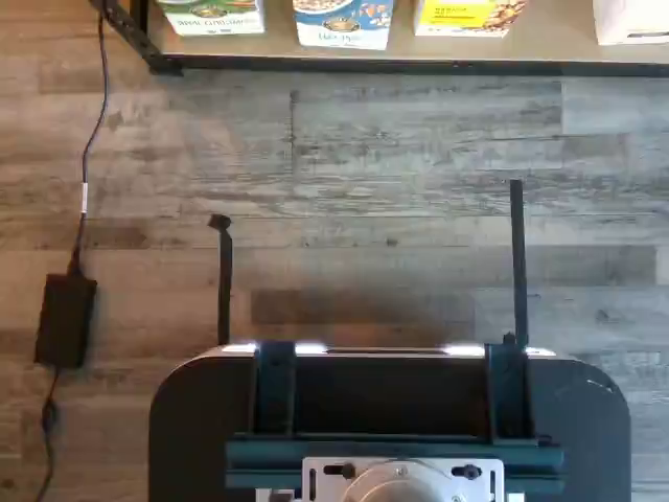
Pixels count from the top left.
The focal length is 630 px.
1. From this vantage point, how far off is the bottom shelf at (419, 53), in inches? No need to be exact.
Approx. 36in.
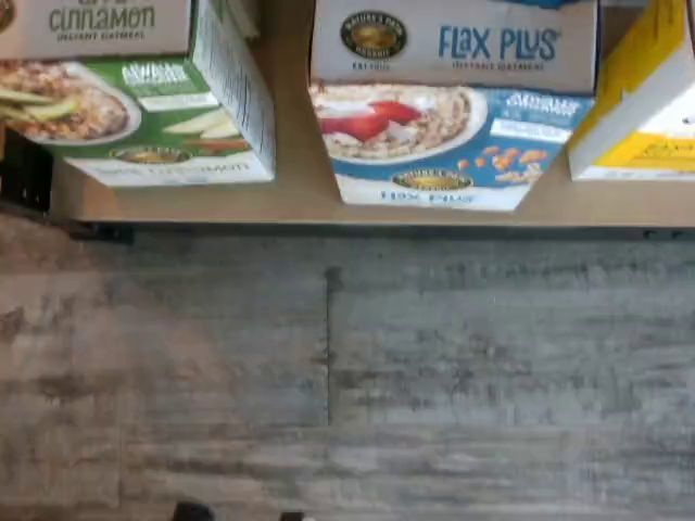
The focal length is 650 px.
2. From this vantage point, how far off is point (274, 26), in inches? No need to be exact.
Approx. 20in.
